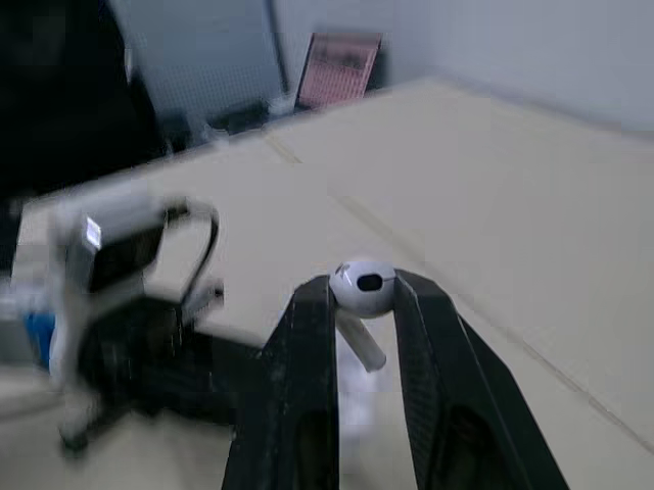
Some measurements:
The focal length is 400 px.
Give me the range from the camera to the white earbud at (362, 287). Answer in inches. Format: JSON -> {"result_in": 3.7}
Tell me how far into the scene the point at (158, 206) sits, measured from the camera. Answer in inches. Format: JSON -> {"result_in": 7.6}
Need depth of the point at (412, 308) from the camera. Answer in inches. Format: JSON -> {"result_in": 3.1}
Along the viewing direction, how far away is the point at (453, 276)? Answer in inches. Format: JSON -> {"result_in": 14.3}
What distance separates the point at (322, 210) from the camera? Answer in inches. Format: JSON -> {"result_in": 18.2}
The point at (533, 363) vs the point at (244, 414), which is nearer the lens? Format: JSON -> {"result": "point at (244, 414)"}
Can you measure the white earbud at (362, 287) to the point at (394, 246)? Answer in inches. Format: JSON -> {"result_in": 12.4}
